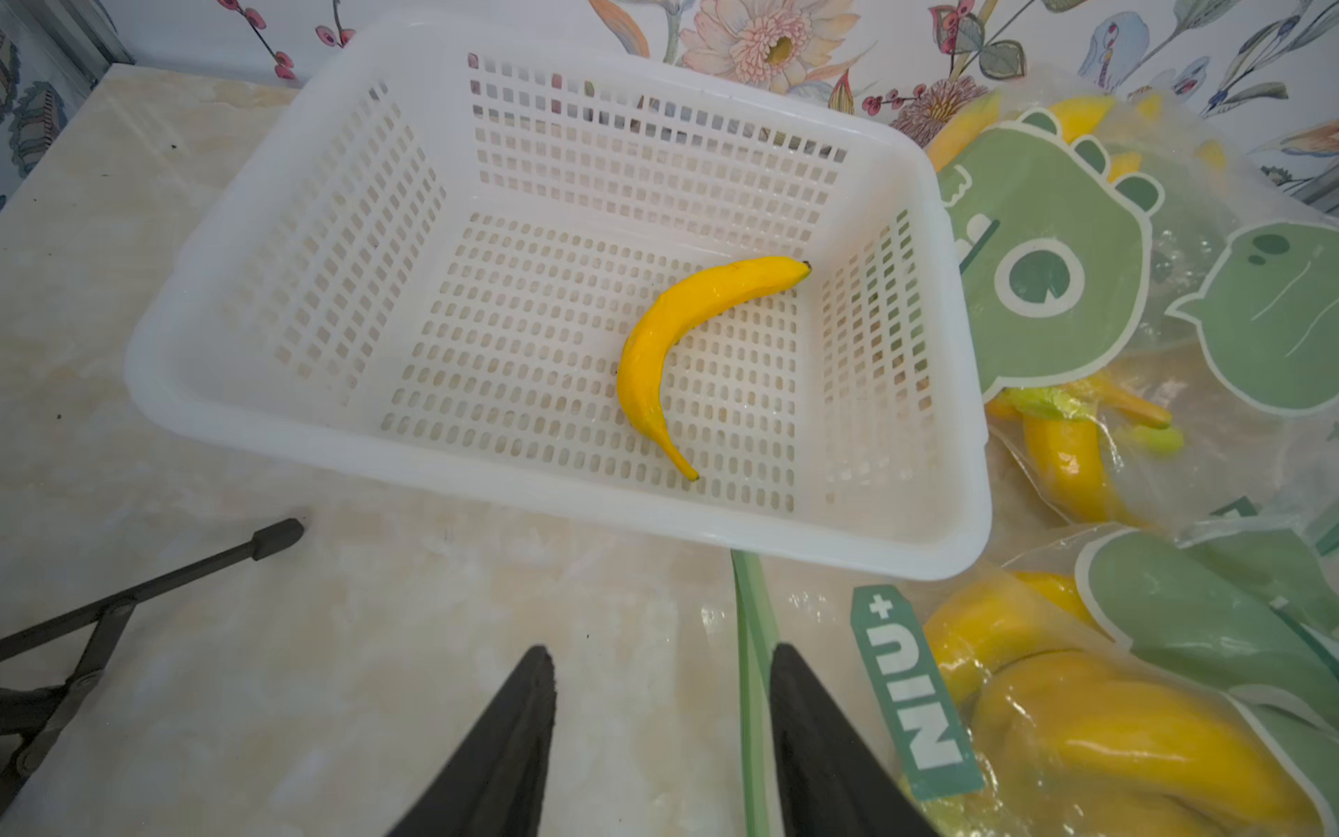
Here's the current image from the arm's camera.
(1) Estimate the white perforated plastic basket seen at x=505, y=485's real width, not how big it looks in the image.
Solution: about 357 mm
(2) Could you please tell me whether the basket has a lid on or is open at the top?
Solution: Open at the top
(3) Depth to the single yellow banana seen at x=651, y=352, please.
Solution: about 289 mm
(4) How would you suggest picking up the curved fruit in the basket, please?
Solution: Gently, around its middle
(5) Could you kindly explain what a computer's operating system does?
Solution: It manages the computer's hardware and lets other programs run.
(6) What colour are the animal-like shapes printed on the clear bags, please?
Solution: Green
